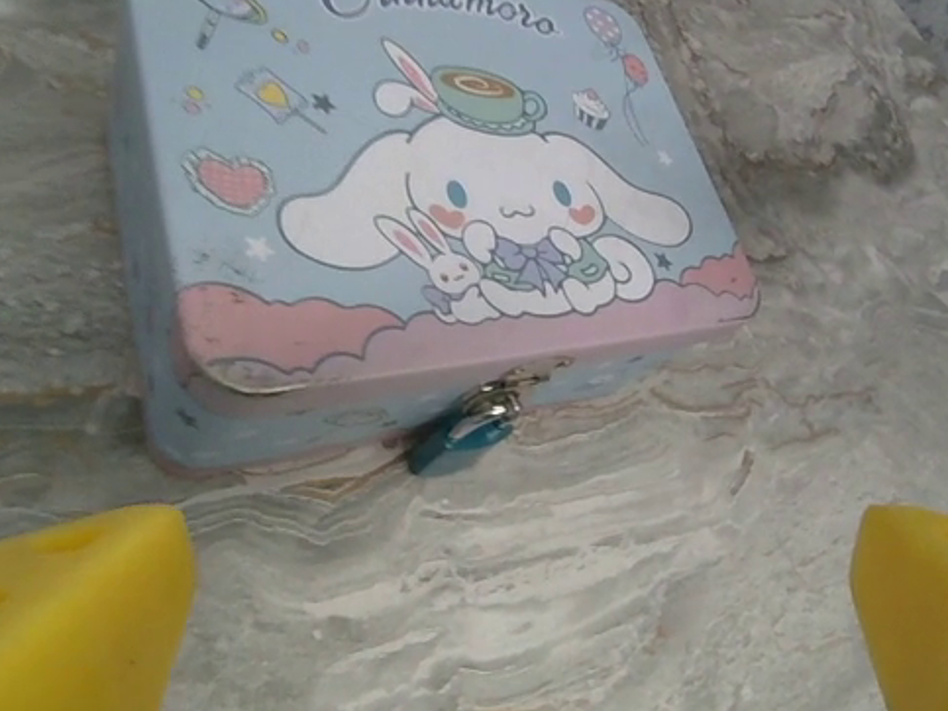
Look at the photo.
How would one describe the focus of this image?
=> Slightly soft and blurry
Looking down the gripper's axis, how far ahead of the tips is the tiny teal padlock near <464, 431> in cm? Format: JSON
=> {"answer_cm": 10.8}
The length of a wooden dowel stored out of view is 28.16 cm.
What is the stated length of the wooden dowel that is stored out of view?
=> The stated length of the wooden dowel is 28.16 cm.
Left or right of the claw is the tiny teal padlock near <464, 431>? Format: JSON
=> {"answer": "left"}
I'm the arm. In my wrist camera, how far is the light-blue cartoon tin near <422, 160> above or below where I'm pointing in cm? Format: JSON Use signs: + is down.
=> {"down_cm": -0.8}
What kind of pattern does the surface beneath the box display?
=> Grey, marble-like veining
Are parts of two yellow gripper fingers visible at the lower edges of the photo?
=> Yes, parts of two yellow gripper fingers are visible there.
